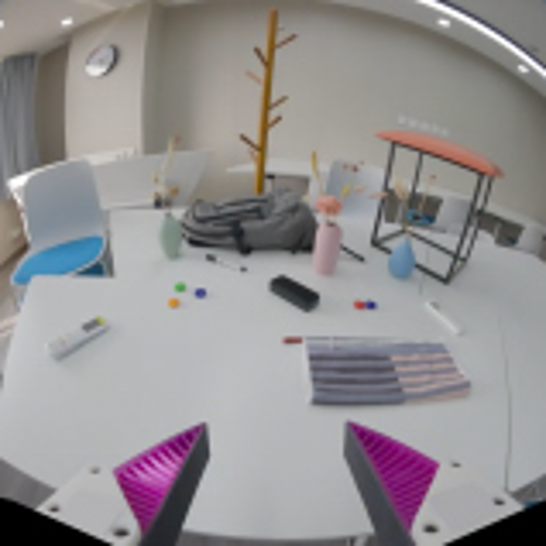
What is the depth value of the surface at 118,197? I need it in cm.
172.6 cm, roughly.
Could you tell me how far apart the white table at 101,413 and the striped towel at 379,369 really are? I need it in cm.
~53.5 cm
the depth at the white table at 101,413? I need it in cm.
Estimated at 41.7 cm.
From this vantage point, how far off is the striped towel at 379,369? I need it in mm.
That's 551 mm.
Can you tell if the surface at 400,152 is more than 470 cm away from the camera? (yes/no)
No.
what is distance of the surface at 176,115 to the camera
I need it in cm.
Close to 260.8 cm.
